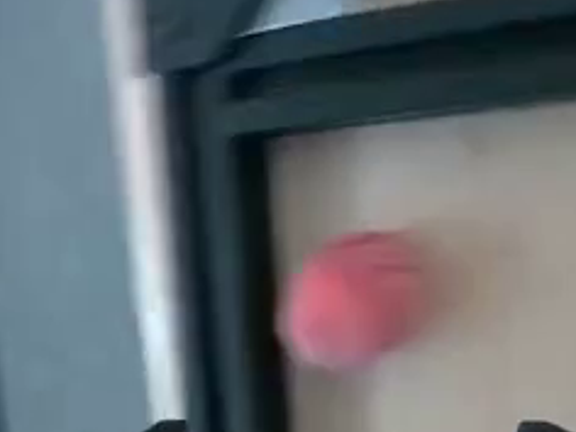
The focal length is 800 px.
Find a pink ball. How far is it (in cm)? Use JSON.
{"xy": [355, 308], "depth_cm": 16.3}
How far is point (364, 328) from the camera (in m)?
0.164
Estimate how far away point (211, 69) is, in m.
0.173
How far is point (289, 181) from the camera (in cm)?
19.1
